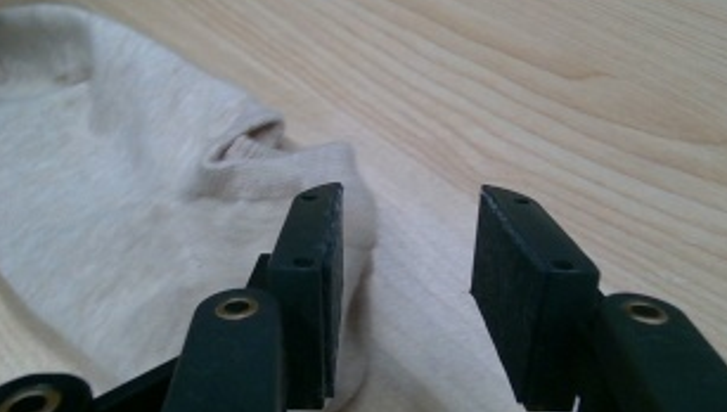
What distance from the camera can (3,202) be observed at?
0.521ft

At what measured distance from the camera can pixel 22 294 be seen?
0.141m

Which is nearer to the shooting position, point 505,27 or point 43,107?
point 43,107

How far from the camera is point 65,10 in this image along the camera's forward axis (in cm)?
20.0

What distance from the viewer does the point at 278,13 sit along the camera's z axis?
22.1 centimetres

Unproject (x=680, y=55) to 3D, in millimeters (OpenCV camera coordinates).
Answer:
(127, -60, 203)

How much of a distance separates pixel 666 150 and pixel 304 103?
0.128 metres

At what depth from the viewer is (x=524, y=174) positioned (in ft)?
0.555

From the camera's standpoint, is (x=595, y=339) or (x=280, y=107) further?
(x=280, y=107)

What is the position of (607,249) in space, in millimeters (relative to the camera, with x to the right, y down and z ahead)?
(73, 13, 152)

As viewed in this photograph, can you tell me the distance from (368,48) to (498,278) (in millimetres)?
143

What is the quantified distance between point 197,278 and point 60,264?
40mm

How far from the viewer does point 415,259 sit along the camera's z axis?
0.151 m

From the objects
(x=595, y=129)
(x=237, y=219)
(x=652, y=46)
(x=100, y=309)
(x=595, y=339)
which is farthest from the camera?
(x=652, y=46)

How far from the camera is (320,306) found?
71mm

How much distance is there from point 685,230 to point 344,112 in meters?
0.117

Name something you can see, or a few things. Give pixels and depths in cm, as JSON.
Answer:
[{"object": "sock", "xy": [91, 185], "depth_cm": 16.2}]

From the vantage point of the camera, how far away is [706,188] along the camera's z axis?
16.5 centimetres
